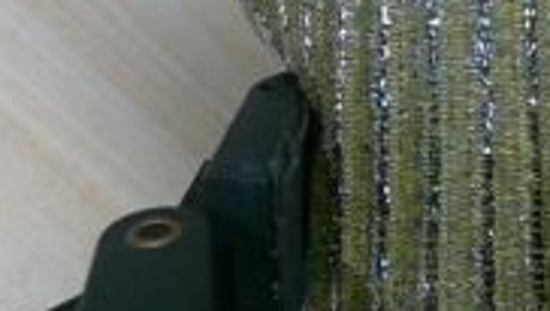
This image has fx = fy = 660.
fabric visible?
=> Yes.
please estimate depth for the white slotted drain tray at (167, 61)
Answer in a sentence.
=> There isn't a white slotted drain tray in this view.
